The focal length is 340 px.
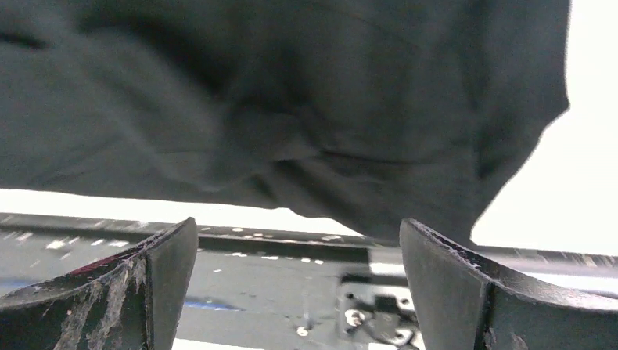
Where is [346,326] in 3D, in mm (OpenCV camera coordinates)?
(31, 125, 279)

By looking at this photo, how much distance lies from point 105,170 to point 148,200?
0.036 m

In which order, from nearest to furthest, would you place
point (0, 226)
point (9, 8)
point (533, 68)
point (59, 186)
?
1. point (533, 68)
2. point (9, 8)
3. point (59, 186)
4. point (0, 226)

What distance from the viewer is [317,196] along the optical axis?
0.221 m

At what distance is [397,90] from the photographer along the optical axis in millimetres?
186

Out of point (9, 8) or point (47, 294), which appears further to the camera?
point (9, 8)

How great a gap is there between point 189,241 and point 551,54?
19.2 centimetres

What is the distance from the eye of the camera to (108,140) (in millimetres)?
230

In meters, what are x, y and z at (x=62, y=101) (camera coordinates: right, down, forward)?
(-0.163, -0.048, 0.220)

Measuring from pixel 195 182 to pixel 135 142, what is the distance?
0.048m

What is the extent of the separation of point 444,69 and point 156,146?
18.6 centimetres

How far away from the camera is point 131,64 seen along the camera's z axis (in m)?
0.202

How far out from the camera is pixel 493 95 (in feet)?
0.586

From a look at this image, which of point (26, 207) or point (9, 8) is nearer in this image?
point (9, 8)

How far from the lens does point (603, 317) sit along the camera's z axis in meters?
0.048

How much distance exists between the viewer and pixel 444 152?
0.639 ft

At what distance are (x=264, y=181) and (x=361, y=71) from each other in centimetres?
9.6

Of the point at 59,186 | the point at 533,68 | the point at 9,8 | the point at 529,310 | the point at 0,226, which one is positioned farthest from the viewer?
the point at 0,226

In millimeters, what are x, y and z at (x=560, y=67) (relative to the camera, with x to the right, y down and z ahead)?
(126, -54, 169)

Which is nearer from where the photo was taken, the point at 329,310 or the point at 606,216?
the point at 606,216

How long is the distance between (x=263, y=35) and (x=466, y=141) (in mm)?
127

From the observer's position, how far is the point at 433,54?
6.83 inches

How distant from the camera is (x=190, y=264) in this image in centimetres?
13.9
